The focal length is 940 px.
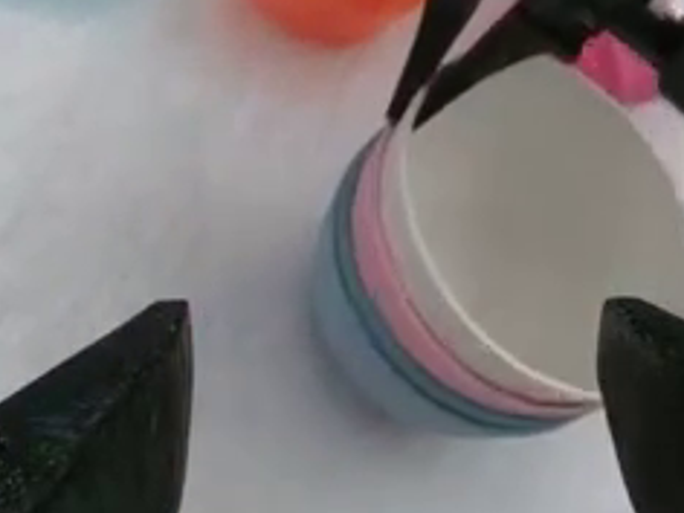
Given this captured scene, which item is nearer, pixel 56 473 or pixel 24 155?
pixel 56 473

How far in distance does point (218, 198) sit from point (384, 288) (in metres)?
0.13

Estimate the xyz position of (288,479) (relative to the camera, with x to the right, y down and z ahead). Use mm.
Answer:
(-24, 98, 425)

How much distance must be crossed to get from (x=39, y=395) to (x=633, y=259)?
0.36 metres

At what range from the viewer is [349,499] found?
43.4cm

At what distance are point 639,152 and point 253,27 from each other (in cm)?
22.2

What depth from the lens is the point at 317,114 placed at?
0.51 meters

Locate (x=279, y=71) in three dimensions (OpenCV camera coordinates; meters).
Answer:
(-0.035, -0.102, 0.508)

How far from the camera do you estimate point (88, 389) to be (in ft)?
0.26

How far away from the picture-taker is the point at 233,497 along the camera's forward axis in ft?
1.35

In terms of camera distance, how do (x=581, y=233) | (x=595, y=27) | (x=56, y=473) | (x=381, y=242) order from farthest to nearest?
(x=581, y=233) > (x=381, y=242) > (x=595, y=27) > (x=56, y=473)

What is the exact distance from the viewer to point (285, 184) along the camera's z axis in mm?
482

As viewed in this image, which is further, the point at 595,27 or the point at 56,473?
the point at 595,27

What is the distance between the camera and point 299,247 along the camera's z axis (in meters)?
0.47

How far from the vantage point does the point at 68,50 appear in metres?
0.46

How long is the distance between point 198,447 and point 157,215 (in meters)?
0.11

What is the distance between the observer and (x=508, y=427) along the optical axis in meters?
0.38

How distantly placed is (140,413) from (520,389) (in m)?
0.29

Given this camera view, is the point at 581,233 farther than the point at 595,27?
Yes

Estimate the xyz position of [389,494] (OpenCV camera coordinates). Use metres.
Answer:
(0.021, 0.109, 0.443)

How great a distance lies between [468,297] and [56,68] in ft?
0.74

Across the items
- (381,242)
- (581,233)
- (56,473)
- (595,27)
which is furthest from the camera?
(581,233)

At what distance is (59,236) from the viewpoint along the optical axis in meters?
0.42
